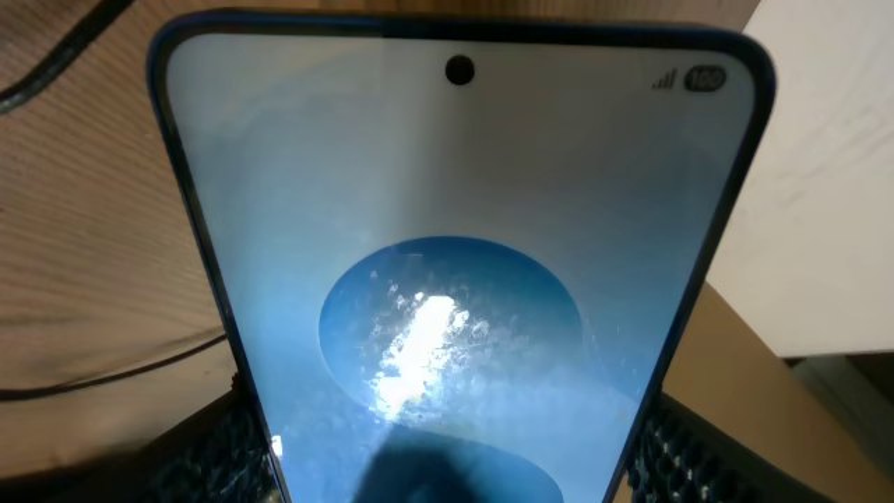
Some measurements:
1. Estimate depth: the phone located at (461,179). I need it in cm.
roughly 6.5 cm
